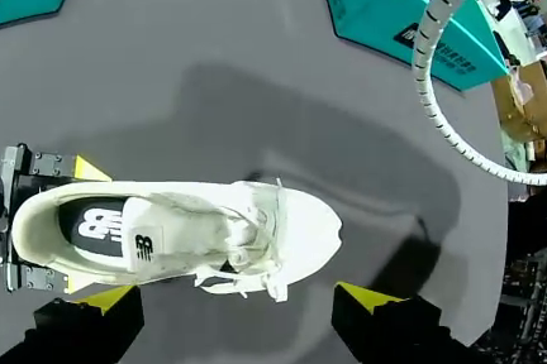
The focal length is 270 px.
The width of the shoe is 6.9cm.
